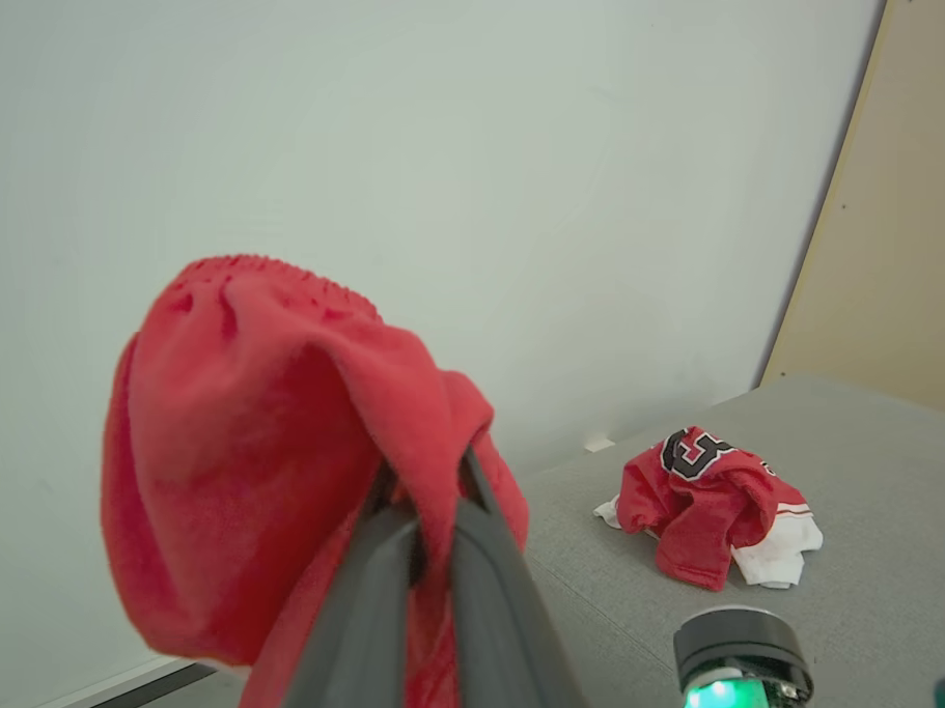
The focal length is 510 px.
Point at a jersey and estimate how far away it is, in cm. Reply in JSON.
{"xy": [711, 503], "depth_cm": 47.4}
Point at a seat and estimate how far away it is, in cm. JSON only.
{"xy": [892, 519], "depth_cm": 58.2}
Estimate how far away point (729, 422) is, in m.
0.825
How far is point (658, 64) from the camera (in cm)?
85.6
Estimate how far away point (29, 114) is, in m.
0.427
